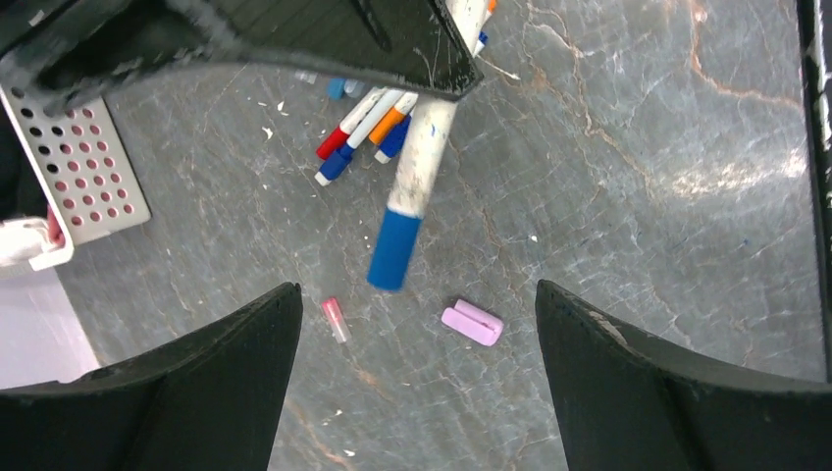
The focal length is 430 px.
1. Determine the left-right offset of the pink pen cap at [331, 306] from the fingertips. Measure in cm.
My estimate is 7.7cm left.
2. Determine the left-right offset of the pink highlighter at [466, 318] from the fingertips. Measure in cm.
My estimate is 3.5cm right.
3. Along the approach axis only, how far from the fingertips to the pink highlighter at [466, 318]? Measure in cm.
The pink highlighter at [466, 318]: 7.4cm.
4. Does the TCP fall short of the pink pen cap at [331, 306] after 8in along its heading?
no
